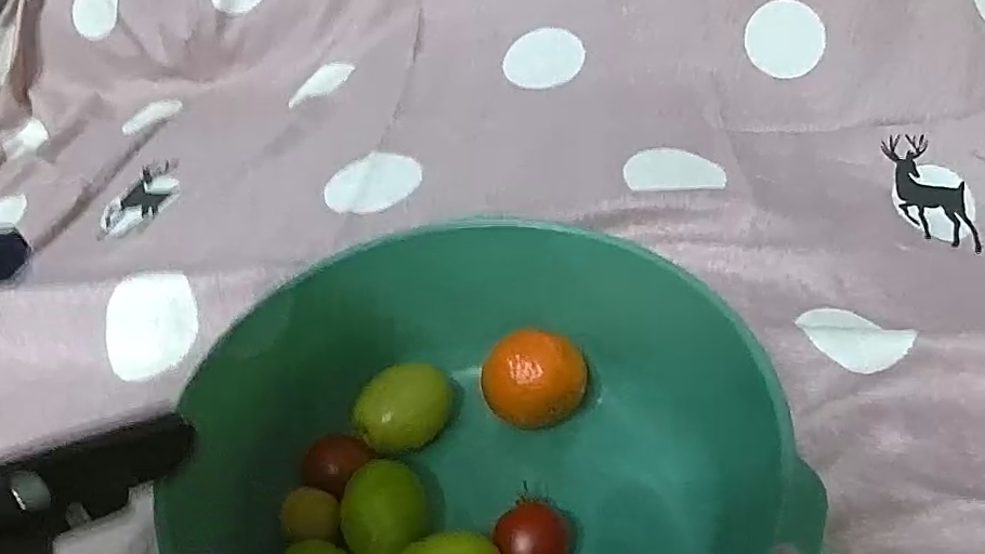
| the orange width estimate | 46 millimetres |
| the green bowl at x=746, y=360 ↔ the pink dotted cloth at x=627, y=122 distance | 310 millimetres |
